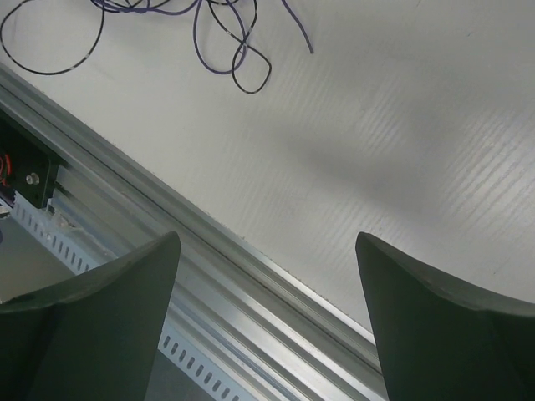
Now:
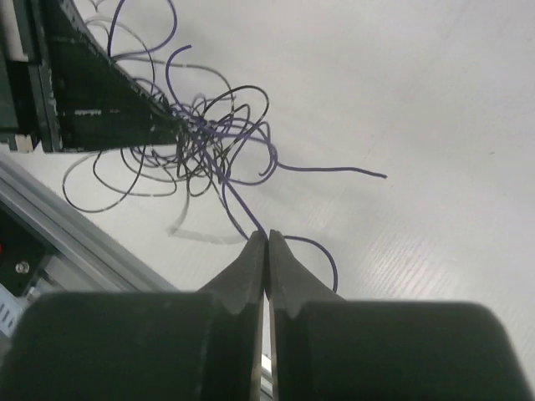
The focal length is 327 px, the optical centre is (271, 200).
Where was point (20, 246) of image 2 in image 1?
[26, 157]
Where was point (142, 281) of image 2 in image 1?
[147, 190]
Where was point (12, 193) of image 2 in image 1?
[6, 98]
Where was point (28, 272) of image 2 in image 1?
[38, 183]
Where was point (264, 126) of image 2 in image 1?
out of view
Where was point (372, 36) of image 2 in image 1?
out of view
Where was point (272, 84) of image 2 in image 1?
out of view
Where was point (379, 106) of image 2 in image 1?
out of view
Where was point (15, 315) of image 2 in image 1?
[42, 225]
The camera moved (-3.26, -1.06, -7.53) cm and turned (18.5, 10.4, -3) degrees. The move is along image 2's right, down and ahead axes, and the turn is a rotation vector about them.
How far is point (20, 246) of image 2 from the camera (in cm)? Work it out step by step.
In image 1: (26, 157)
Lens distortion: too large to triangulate
Depth: about 36.2 cm
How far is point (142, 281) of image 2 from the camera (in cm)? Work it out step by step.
In image 1: (147, 190)
Lens distortion: small
Without the rotation = (147, 190) rotated by (-18.5, -10.4, 3) degrees = (63, 294)
Shift in x = 63 - 142 = -79 px
Pixels from centre = 63 - 271 = -208 px
Depth = (focal length * move right - pixels from centre * move ahead) / shift = (327 * (-3.26) - (-208) * (-7.53)) / (-79) = (-1066.02 - 1566.24) / (-79) = -2632.26 / (-79) = 33.3 cm
